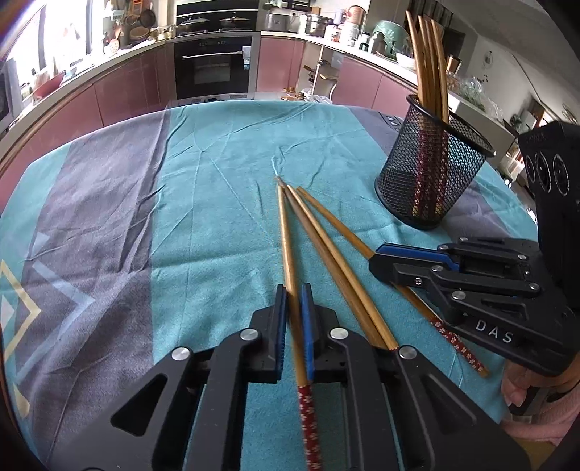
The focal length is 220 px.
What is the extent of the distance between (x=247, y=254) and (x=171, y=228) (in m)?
0.059

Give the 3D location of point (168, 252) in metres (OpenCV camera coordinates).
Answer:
(-0.081, 0.012, 0.131)

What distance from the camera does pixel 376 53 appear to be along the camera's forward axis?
0.889m

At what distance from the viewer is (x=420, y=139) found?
0.136 m

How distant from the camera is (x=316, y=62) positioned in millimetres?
1357

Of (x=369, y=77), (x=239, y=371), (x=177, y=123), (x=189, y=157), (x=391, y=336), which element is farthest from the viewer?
(x=369, y=77)

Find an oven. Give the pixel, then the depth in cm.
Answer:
[214, 69], 161.9 cm

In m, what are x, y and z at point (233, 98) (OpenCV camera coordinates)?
(-0.606, -1.422, 1.960)

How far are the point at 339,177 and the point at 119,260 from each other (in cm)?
19.7

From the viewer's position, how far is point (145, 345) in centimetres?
9.4

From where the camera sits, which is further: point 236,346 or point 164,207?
point 164,207

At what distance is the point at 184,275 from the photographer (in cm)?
12.4

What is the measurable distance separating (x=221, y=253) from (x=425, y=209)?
0.541 feet

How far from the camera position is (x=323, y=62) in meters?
1.252

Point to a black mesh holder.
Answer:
(431,170)

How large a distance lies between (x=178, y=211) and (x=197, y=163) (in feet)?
0.201

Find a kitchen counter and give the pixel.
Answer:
[120, 58]

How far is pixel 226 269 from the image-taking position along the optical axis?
0.131m

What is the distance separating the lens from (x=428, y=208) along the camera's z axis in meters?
0.164

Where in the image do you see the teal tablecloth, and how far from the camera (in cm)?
[217,202], 16.3 cm

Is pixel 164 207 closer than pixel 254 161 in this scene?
Yes
